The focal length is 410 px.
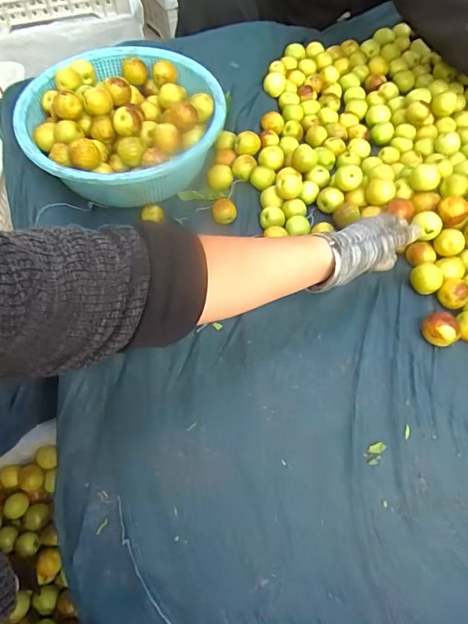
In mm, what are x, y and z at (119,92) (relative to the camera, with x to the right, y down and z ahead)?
(-150, -289, 543)

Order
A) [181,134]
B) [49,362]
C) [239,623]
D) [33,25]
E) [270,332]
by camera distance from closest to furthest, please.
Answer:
1. [49,362]
2. [239,623]
3. [270,332]
4. [181,134]
5. [33,25]

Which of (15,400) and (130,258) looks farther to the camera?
(15,400)

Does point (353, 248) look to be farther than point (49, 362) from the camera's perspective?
Yes

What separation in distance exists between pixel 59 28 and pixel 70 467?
1268 millimetres

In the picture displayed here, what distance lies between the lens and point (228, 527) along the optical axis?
1.282ft

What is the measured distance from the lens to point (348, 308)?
1.612 feet

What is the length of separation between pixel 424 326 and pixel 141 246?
317 mm

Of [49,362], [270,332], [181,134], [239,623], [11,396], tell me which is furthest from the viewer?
[181,134]

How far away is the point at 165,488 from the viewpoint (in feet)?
1.33

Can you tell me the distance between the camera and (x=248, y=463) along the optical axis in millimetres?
419

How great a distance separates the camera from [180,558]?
373 millimetres

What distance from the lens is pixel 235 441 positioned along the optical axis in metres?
0.43

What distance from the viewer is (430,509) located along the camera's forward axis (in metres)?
0.39

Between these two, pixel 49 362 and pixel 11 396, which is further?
pixel 11 396

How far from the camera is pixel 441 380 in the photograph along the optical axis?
1.457 ft

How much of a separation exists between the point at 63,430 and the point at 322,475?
0.874 feet

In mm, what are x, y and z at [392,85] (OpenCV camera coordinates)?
(258, -368, 673)

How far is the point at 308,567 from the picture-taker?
1.216ft

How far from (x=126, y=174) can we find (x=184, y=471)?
33.9 centimetres

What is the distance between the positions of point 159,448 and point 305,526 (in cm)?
16.0

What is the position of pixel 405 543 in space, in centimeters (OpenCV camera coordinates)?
(15.6, 21.0, 37.8)

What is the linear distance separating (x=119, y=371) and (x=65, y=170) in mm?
250
